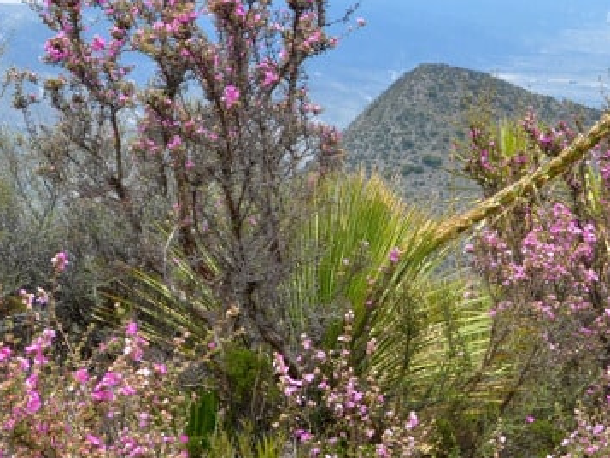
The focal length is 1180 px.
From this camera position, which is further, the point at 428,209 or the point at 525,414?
the point at 428,209

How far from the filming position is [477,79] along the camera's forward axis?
32.4 meters

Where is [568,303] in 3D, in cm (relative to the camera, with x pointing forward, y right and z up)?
(618, 139, -40)

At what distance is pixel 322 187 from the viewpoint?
21.3ft

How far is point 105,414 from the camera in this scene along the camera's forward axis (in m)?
3.84

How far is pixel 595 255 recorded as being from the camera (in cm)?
645

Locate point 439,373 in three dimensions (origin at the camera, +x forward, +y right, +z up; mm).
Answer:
(6285, 717, -770)

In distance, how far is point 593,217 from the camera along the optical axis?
259 inches

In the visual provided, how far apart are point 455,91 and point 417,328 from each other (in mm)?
26481

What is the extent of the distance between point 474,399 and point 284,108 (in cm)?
177

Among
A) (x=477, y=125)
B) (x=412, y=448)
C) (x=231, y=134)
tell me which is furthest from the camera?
(x=477, y=125)

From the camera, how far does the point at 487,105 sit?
299 inches

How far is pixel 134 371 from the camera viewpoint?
4024 mm

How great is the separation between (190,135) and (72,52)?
88cm

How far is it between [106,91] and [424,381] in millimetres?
2249

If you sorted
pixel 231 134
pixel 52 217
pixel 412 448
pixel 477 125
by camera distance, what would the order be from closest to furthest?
pixel 412 448
pixel 231 134
pixel 477 125
pixel 52 217

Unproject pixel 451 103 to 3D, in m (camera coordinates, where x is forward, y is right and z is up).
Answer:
(31.92, 3.97, 3.41)

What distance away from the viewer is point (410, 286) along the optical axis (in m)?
6.56

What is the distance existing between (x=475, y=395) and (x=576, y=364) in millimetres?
704

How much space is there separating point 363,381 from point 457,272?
1512 millimetres

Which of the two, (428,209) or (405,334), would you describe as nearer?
(405,334)

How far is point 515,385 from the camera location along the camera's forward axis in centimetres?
603

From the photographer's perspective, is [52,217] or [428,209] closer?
[428,209]
